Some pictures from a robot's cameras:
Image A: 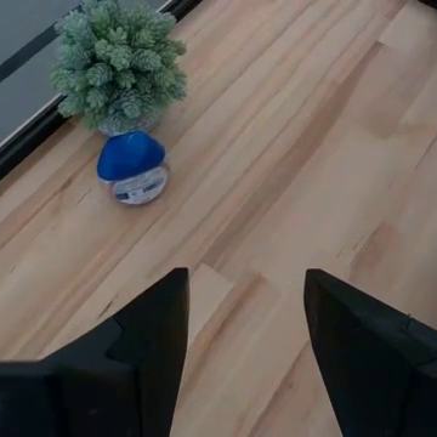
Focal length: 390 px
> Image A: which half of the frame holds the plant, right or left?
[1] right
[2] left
2
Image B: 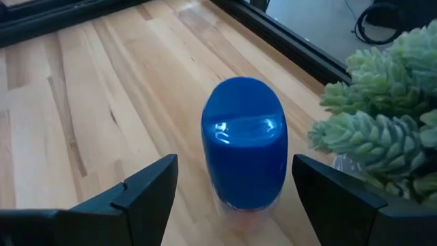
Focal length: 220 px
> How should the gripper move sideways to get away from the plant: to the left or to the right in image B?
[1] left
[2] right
1
